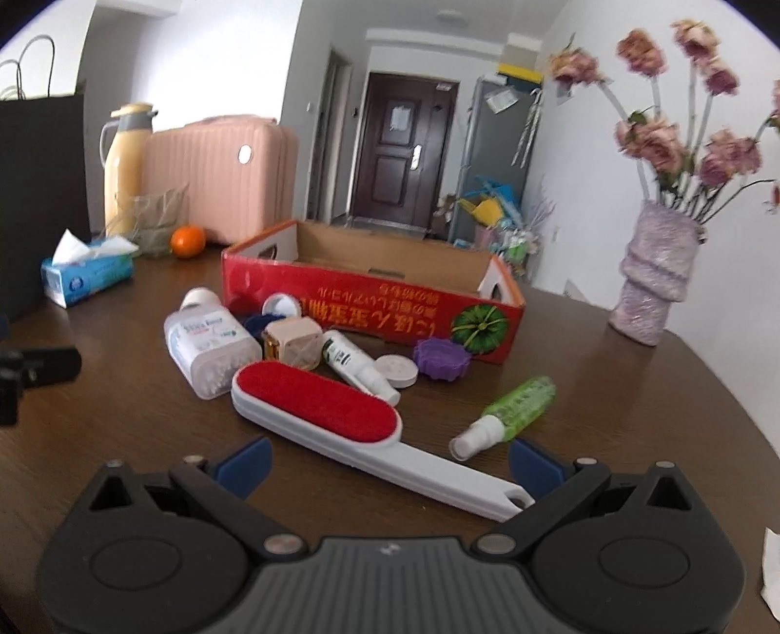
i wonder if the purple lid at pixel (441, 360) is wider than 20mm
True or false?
true
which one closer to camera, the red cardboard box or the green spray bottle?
the green spray bottle
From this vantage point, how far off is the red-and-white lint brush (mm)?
roughly 235mm
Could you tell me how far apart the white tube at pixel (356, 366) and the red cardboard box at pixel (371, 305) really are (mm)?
roughly 93mm
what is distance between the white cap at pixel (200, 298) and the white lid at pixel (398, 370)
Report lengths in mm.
roughly 211mm
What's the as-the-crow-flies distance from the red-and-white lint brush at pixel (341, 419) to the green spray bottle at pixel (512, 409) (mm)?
roughly 136mm
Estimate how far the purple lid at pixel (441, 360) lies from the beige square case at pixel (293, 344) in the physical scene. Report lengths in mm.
roughly 138mm
